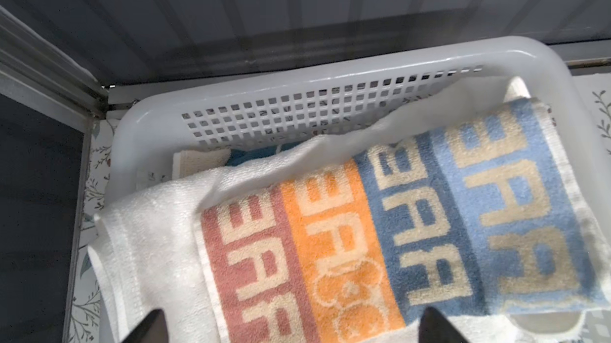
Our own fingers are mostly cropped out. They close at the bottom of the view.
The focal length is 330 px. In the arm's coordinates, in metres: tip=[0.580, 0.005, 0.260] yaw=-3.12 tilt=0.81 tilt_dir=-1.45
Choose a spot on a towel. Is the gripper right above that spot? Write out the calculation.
Towel: at (441, 222)
Where the gripper would land: (311, 289)
Error right in the picture ≈ 0.096 m
Error up in the picture ≈ 0.042 m
Picture right, in the arm's axes = (cos(yaw), sin(yaw)) = (cos(-3.12), sin(-3.12)) = (-1.000, -0.022)
Picture up, in the arm's axes = (-sin(yaw), cos(yaw)) = (0.022, -1.000)
Move = error right * picture right + error up * picture up = 0.096 * (-1.000, -0.022) + 0.042 * (0.022, -1.000) = (-0.095, -0.044) m
New position = tip + move = (0.580, 0.005) + (-0.095, -0.044) = (0.485, -0.039) m
Length of the move = sqrt((-0.095)^2 + (-0.044)^2) = 0.105 m
Lined up (within 0.02 m)? 0.105 >= 0.02, so no
